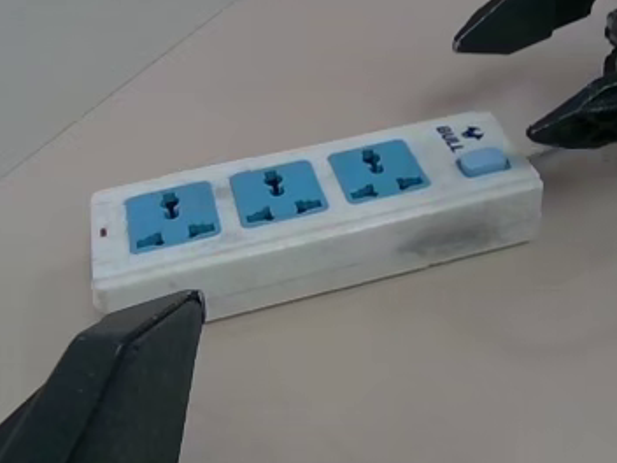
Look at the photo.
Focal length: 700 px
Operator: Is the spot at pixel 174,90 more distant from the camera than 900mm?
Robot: no
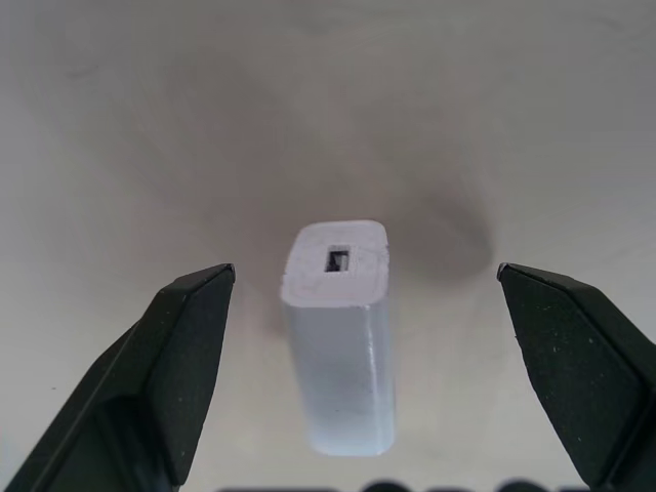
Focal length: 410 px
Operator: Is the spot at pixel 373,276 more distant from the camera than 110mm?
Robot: no
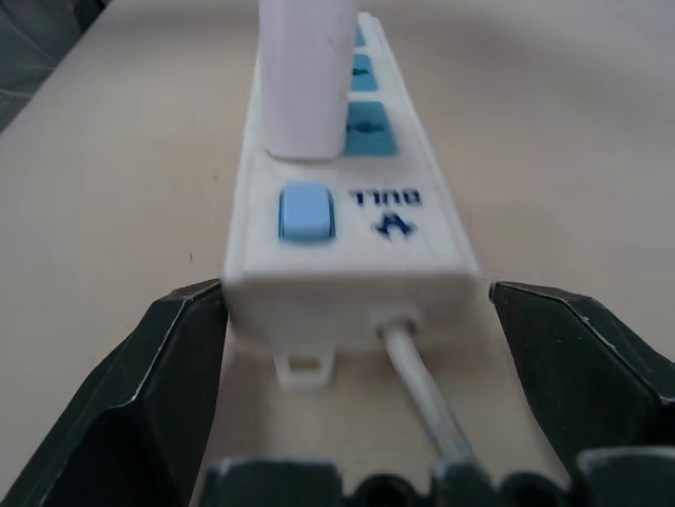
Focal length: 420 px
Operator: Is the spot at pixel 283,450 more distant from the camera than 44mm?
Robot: yes
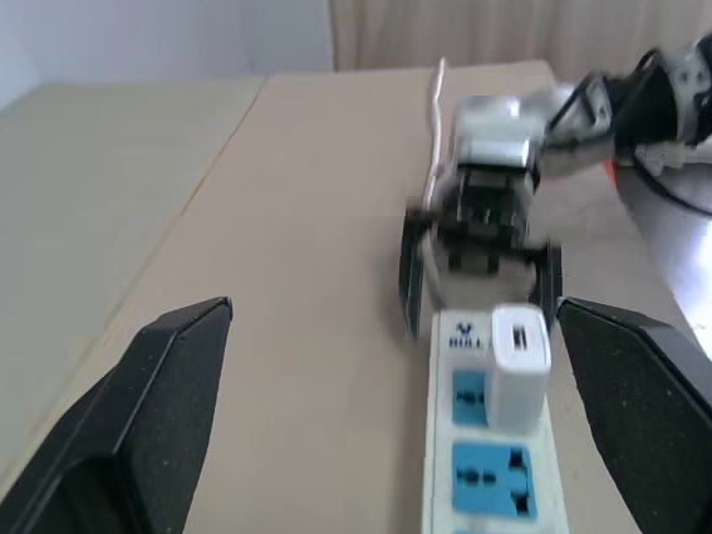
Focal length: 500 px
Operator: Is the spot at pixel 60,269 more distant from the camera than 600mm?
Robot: no
